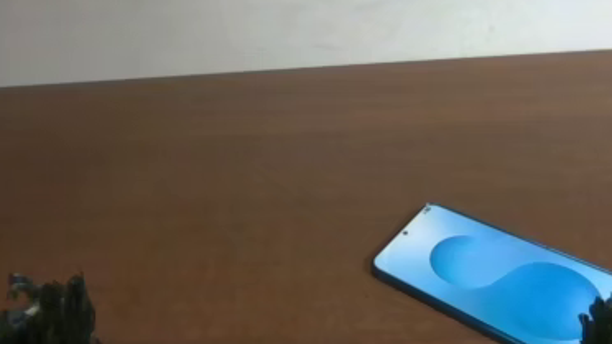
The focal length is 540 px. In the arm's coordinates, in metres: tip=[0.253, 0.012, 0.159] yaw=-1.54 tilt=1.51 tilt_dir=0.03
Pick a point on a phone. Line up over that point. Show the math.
Phone: at (510, 287)
Where the gripper would land: below the image
Error right in the image ~ 0.082 m
Error up in the image ~ 0.167 m
Image right, in the arm's axes = (cos(yaw), sin(yaw)) = (cos(-1.54), sin(-1.54)) = (0.031, -1.000)
Image up, in the arm's axes = (-sin(yaw), cos(yaw)) = (1.000, 0.031)
Move = error right * image right + error up * image up = 0.082 * (0.031, -1.000) + 0.167 * (1.000, 0.031) = (0.170, -0.077) m
New position = tip + move = (0.253, 0.012) + (0.170, -0.077) = (0.423, -0.065) m
Length of the move = sqrt(0.170**2 + (-0.077)**2) = 0.187 m
Already lined up (within 0.02 m)? 0.187 >= 0.02, so no
